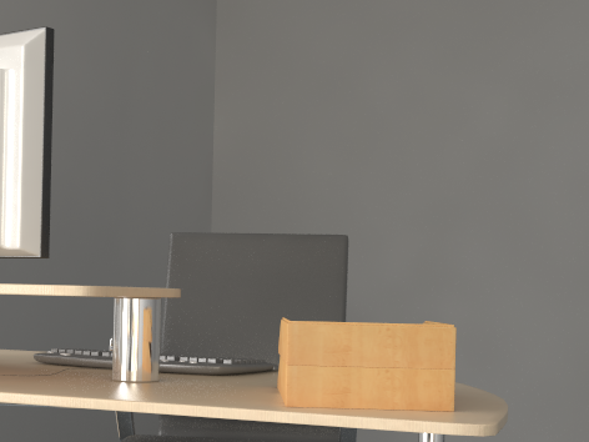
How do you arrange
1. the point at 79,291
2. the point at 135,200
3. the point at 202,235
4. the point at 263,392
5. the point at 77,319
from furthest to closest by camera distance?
the point at 135,200, the point at 77,319, the point at 202,235, the point at 263,392, the point at 79,291

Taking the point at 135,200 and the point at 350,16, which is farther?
the point at 350,16

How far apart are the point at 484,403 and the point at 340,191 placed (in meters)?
4.59

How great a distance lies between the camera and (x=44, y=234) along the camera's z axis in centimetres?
177

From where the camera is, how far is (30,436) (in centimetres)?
451

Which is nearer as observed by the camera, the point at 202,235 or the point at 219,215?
the point at 202,235

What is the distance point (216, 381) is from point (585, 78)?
440 centimetres

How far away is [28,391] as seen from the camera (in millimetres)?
1586

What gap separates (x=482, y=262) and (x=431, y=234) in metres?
0.31

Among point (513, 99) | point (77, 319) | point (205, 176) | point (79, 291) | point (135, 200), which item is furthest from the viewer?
point (205, 176)

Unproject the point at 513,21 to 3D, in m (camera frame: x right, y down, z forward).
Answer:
(1.13, -1.03, 5.98)

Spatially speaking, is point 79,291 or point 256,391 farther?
point 256,391

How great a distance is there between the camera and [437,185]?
6036mm

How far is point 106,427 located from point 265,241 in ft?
8.23

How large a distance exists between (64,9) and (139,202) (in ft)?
3.62

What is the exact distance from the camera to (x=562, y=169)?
5847 millimetres

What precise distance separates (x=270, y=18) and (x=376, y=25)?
0.62m

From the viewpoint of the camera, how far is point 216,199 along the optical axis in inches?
253

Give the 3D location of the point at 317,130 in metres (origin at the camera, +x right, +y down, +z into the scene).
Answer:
(0.12, -0.50, 6.27)

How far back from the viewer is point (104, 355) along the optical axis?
2138 mm

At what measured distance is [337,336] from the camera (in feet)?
4.90

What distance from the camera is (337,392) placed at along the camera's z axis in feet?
4.89

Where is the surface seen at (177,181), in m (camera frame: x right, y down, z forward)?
(-0.63, -0.21, 5.97)
